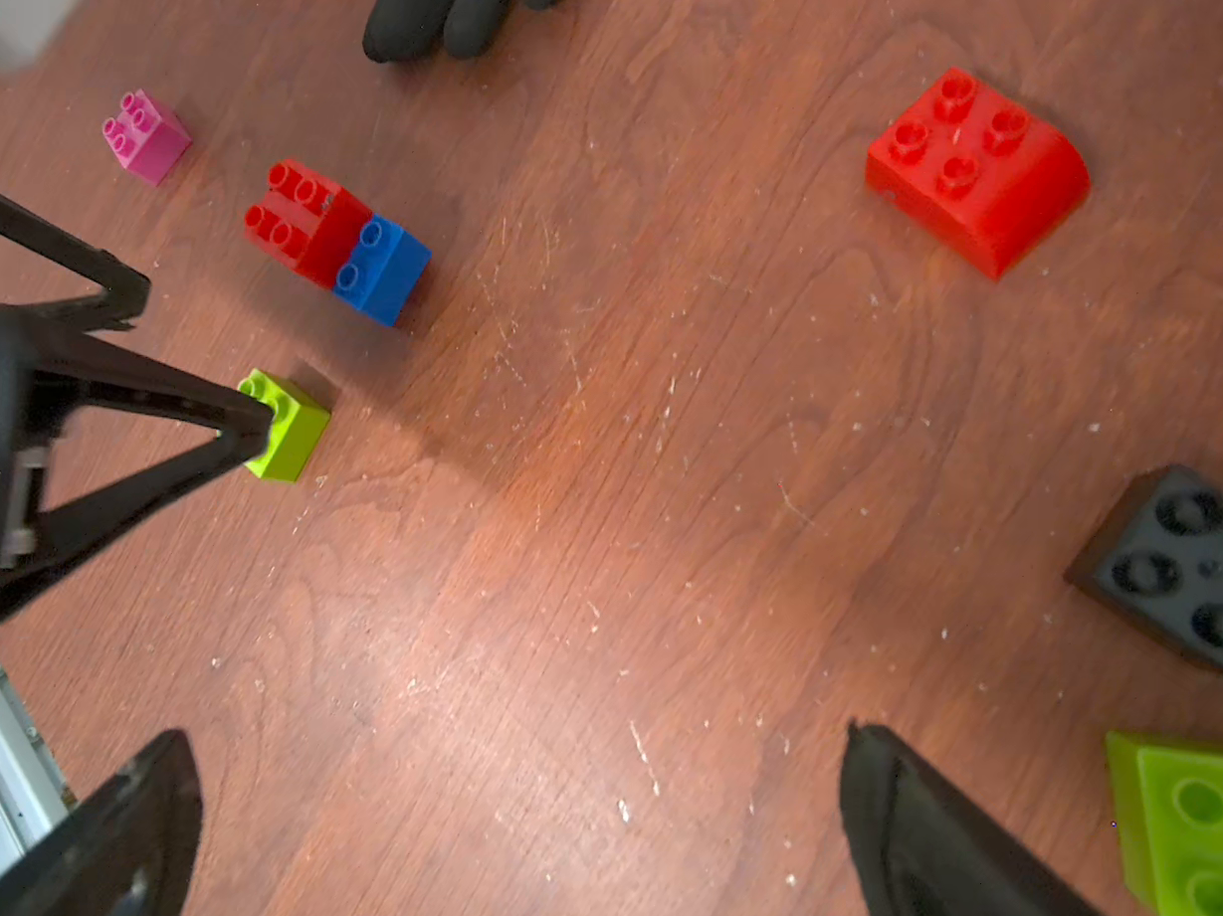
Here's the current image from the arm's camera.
In reality, the pink brick located at (147, 136) is 0.040 m wide.
The scene depth at the black brick located at (1205, 573) is 0.148 m.
